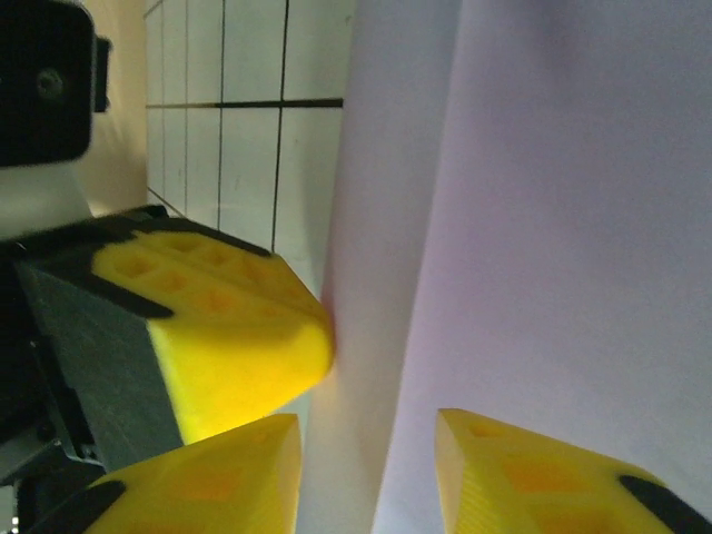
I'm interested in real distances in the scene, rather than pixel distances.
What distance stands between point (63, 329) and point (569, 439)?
123 mm

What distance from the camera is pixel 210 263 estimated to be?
0.398 feet

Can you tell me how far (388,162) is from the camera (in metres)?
0.16

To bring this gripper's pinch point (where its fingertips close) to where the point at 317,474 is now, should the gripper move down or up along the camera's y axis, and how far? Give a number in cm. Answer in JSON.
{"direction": "down", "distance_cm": 6.8}

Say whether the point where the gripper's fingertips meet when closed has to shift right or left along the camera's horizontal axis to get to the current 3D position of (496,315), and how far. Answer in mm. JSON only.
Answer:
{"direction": "right", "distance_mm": 37}

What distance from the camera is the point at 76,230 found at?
12.6 cm

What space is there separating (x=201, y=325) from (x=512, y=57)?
0.329 feet

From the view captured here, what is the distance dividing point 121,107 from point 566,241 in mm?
656

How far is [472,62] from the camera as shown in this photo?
123 millimetres

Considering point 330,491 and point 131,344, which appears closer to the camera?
point 131,344

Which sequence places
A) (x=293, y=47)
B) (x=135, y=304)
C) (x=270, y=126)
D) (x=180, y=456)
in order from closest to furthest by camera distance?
(x=180, y=456), (x=135, y=304), (x=293, y=47), (x=270, y=126)

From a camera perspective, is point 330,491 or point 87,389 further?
point 330,491

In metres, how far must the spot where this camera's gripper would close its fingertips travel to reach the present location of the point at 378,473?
0.10

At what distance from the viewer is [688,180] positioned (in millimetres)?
83

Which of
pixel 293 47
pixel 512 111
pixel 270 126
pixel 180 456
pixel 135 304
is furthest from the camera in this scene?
pixel 270 126

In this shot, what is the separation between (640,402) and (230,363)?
0.09m

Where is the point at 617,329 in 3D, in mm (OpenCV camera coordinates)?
(57, 13, 95)

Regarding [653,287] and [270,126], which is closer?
[653,287]

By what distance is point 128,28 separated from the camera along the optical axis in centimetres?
57.7

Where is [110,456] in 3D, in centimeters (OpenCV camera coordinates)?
(-6.3, 4.7, 11.1)

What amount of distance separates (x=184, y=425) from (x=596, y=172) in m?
0.10

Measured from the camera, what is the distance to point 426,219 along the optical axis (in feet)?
0.47

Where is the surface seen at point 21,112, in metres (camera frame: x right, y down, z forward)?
(-0.087, -0.041, 0.114)

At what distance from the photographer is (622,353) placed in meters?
0.10

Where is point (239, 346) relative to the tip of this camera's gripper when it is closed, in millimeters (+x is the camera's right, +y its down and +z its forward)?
(-27, -18, 2)

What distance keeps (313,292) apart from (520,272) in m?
0.12

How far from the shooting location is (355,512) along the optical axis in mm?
193
